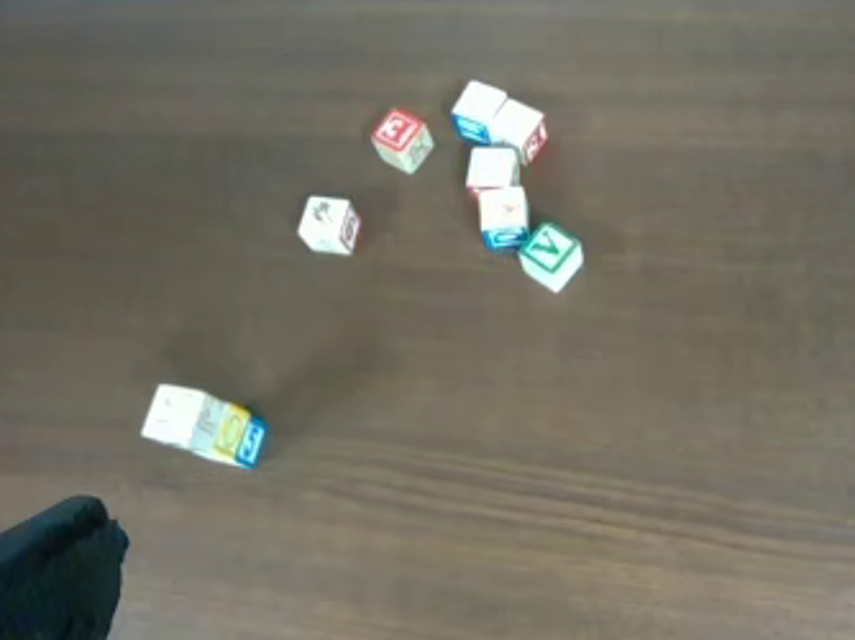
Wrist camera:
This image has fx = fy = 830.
- Let me know whether the block at (198, 423) exceeds 0.7 inches in width.
- Yes
- Estimate the distance from the camera to the block at (198, 423). Report lengths in inches.
- 18.5 inches
